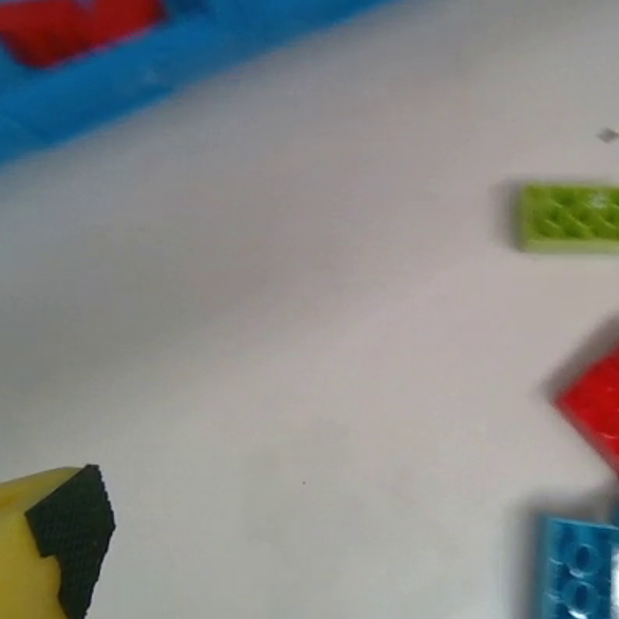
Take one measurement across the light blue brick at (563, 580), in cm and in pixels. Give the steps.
Actual size ~ 3.3 cm
Opposite edges: (537, 579), (612, 584)
Apparent size = sqrt((612 - 537)**2 + (584 - 579)**2) = 75 px
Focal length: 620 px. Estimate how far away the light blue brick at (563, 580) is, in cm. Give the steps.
Distance from the camera = focal length * actual size / apparent size = 620 * 3.3 / 75 = 27.3 cm
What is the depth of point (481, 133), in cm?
35.2
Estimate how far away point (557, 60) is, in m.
0.371
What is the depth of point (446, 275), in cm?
32.6
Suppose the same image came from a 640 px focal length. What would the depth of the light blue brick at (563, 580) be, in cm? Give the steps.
Distance from the camera = focal length * actual size / apparent size = 640 * 3.3 / 75 = 28.2 cm
